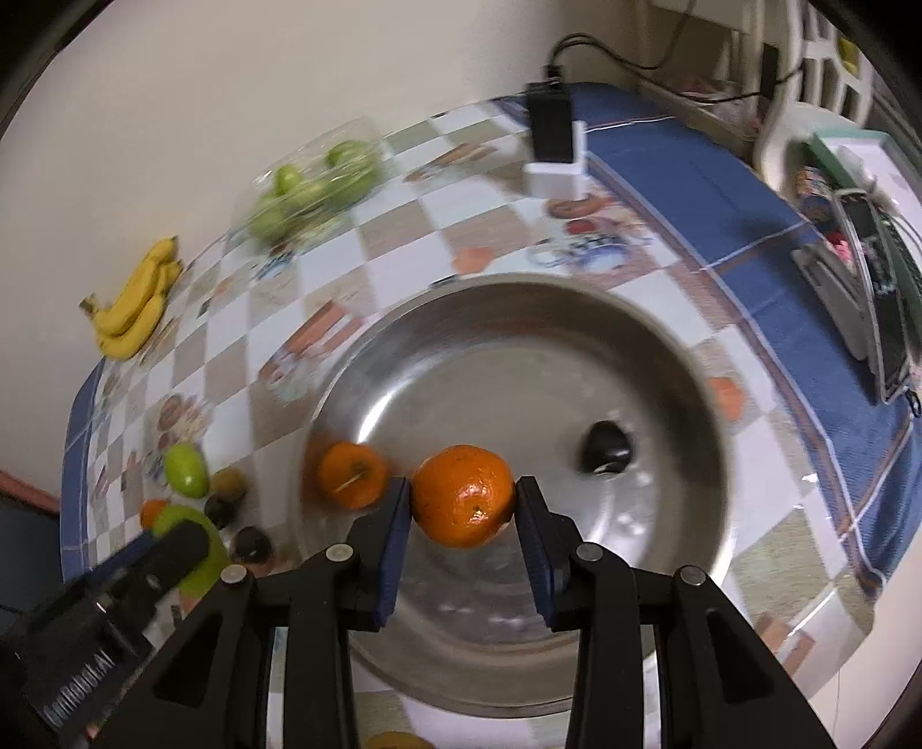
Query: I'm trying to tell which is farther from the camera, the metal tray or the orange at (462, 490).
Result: The metal tray, I'd say.
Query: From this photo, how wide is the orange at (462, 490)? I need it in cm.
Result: About 3.3 cm, judging by the image.
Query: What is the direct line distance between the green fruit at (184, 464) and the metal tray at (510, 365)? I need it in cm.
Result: Just about 26.0 cm.
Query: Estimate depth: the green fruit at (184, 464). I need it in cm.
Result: 21.4 cm from the camera.
